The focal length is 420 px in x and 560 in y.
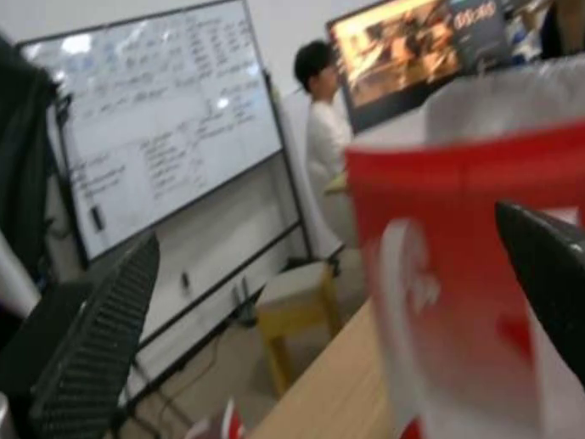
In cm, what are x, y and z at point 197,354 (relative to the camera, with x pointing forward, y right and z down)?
(282.7, -64.5, 68.5)

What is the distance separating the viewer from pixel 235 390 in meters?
2.321

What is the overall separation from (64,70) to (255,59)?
50.52 inches

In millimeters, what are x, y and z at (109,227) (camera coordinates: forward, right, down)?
(2193, -979, 30)

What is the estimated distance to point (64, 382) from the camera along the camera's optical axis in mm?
78

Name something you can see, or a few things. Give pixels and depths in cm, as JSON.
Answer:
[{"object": "bag", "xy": [562, 165], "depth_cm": 20.5}]

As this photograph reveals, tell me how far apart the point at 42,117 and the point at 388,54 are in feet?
3.489

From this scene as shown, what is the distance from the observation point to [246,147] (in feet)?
9.364

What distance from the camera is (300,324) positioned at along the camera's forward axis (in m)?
1.956

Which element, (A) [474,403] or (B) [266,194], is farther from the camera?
(B) [266,194]

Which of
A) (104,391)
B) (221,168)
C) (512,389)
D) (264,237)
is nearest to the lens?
(104,391)

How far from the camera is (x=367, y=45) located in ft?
4.568

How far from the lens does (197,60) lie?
261.8 centimetres

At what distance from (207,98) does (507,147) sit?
2586 mm

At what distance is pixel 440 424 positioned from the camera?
1.105 feet

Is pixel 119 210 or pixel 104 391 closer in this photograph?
pixel 104 391

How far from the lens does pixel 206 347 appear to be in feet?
9.409

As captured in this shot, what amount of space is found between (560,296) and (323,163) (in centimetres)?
209.5
